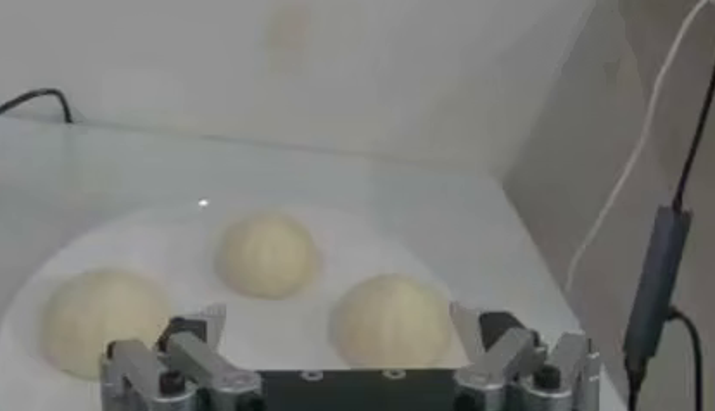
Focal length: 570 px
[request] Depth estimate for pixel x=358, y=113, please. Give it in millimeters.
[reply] 674
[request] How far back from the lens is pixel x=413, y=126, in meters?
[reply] 0.689
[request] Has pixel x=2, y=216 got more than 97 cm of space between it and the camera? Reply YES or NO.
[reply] NO.
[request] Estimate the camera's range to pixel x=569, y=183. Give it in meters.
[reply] 0.742
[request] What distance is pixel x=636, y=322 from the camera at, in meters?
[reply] 0.492
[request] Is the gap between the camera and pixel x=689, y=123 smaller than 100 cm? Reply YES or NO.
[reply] YES.
